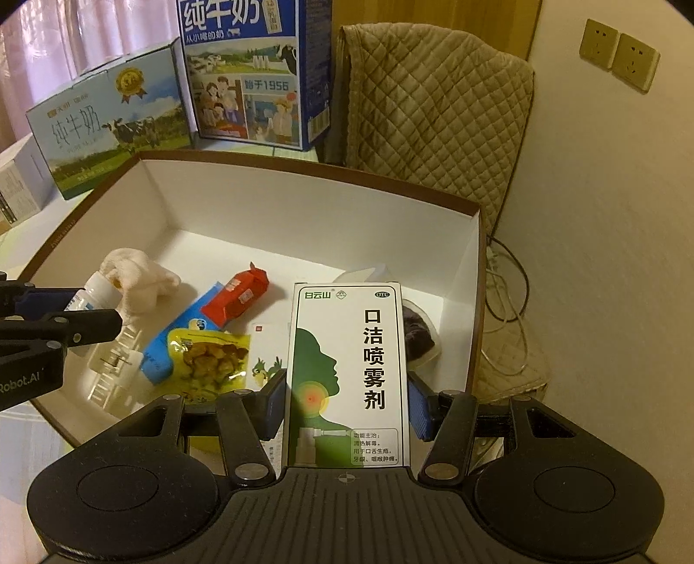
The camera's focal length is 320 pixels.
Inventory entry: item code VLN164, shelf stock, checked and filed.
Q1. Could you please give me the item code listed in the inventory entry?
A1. The item code is VLN164.

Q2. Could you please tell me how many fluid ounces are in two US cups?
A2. There are 16 US fluid ounces in two US cups.

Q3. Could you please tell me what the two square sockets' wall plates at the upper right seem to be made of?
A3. Plastic

Q4. Let me know the depth of the green-and-white throat spray carton @ <347, 372>. Answer in metres.
A4. About 0.131 m.

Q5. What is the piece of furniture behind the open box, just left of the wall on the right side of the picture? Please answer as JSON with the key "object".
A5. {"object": "chair"}

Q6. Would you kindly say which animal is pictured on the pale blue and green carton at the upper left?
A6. A cow

Q7. What is the distance between the camera and point <201, 138>? Answer in metres.
A7. About 0.496 m.

